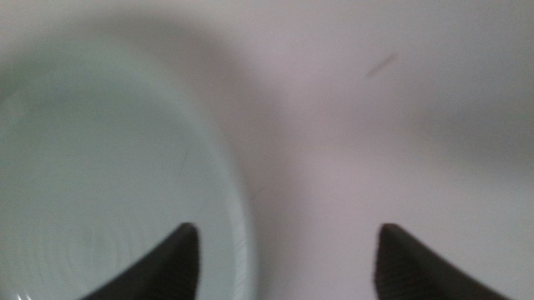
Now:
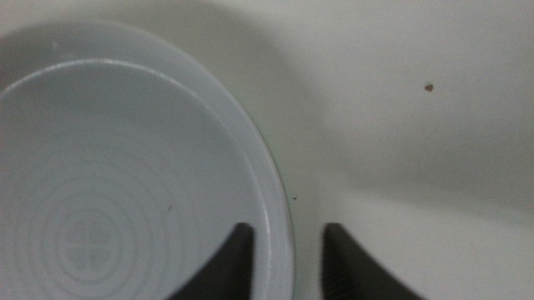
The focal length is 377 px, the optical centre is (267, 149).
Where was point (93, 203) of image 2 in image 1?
[81, 230]
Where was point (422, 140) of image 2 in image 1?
[356, 140]
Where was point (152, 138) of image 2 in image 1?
[122, 167]
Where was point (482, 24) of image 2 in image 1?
[398, 25]
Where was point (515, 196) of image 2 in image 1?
[444, 181]
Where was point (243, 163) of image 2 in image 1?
[202, 180]
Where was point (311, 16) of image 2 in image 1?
[245, 37]
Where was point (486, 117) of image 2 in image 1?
[410, 112]
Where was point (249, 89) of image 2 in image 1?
[199, 112]
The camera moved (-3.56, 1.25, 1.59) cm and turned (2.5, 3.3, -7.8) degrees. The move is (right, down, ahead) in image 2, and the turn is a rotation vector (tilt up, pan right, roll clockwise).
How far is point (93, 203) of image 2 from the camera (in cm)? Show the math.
In image 1: (81, 230)
Lens distortion: small
With the camera's turn undone = (81, 230) rotated by (-2.5, -3.3, 7.8) degrees = (40, 222)
Disparity in x = 40 − 93 = -53 px
Pixels from centre = 40 − 267 = -227 px
Depth = (focal length × move right − pixels from centre × move ahead) / disparity = (377 × (-3.56) − (-227) × 1.59) / (-53) = (-1342.12 − (-360.93)) / (-53) = -981.19 / (-53) = 18.5 cm
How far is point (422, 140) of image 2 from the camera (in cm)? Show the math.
In image 1: (356, 140)
Lens distortion: small
With the camera's turn undone = (356, 140) rotated by (-2.5, -3.3, 7.8) degrees = (333, 167)
Disparity in x = 333 − 422 = -89 px
Pixels from centre = 333 − 267 = 66 px
Depth = (focal length × move right − pixels from centre × move ahead) / disparity = (377 × (-3.56) − 66 × 1.59) / (-89) = (-1342.12 − 104.94) / (-89) = -1447.06 / (-89) = 16.3 cm
